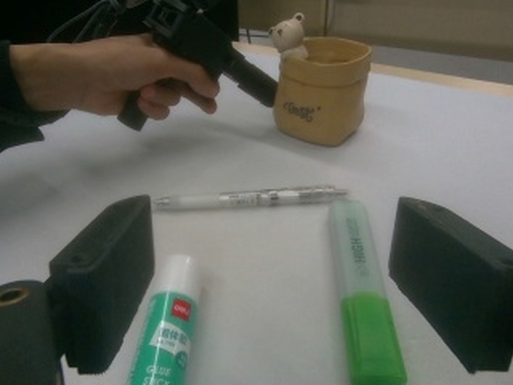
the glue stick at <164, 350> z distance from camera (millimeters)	153
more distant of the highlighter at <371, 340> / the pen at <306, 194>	pen
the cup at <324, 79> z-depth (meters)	0.282
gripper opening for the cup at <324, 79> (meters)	0.074
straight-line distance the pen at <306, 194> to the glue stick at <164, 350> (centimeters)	15.6
